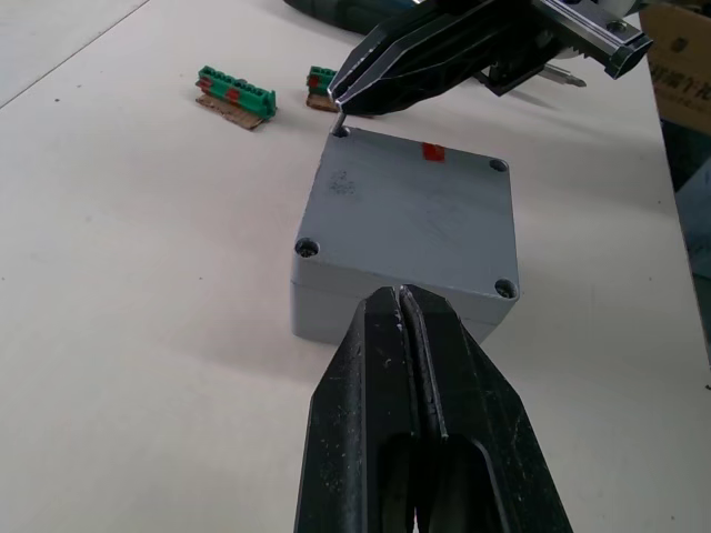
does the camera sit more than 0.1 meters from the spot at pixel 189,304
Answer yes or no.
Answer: Yes
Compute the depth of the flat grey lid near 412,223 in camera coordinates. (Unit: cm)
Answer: 15.6 centimeters
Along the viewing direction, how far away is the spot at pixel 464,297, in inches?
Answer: 5.7 inches
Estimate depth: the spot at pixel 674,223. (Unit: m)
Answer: 0.267 meters
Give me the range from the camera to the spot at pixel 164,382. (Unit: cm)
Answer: 16.6 centimeters
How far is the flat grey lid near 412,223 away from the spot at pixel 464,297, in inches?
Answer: 1.3 inches
